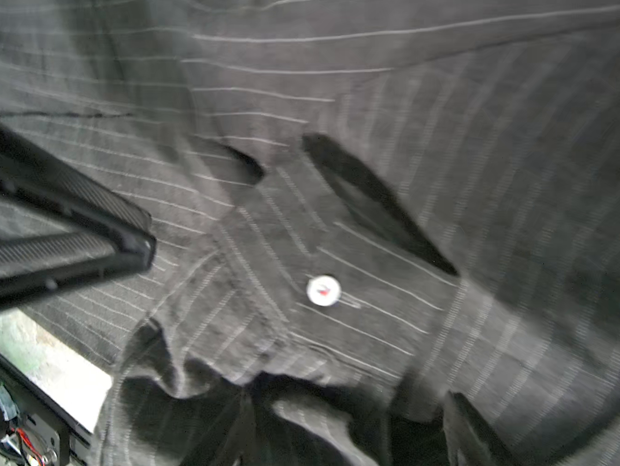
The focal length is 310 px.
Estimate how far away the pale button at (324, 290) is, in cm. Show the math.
Real span ≈ 1.5 cm
Opposite edges: (306, 290), (341, 290)
Span in the image = 341 − 306 = 35 px
Distance = focal length × real span ÷ span in the image = 310 × 1.5 ÷ 35 = 13.3 cm
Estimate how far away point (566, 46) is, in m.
0.12
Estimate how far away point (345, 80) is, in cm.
14.0
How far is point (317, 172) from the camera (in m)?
0.14
